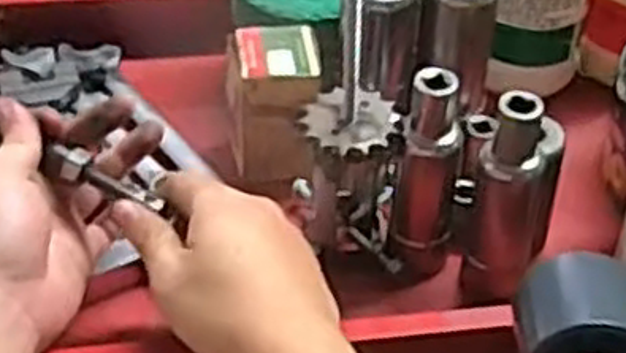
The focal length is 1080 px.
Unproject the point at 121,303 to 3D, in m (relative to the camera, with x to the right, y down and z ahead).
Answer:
(-0.116, 0.077, 0.666)

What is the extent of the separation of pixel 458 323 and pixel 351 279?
123 mm

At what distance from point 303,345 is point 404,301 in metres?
0.187

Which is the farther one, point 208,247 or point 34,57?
point 34,57

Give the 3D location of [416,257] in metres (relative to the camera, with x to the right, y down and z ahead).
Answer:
(0.065, 0.051, 0.682)

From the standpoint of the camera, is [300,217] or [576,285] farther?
[300,217]

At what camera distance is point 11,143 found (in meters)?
0.585

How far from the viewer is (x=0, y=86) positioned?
77.2 cm

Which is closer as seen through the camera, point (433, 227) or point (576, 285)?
point (576, 285)

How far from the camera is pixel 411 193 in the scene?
65.3cm

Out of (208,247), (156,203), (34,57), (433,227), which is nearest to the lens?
(208,247)

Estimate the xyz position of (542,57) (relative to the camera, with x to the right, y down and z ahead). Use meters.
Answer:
(0.171, -0.088, 0.797)

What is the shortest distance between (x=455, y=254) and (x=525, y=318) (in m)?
0.190

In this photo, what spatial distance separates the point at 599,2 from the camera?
79.9 cm

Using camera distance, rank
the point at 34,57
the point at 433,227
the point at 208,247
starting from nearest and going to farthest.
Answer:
the point at 208,247, the point at 433,227, the point at 34,57

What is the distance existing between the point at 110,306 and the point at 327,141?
0.172m

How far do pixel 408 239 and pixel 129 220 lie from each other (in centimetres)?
18.2

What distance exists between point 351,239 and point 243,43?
5.68 inches

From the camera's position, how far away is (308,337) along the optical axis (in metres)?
0.504

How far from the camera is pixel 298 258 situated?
542 mm

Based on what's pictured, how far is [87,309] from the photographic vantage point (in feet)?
2.148

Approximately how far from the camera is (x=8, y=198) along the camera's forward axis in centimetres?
54.7

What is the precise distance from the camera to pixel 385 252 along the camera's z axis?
680 mm
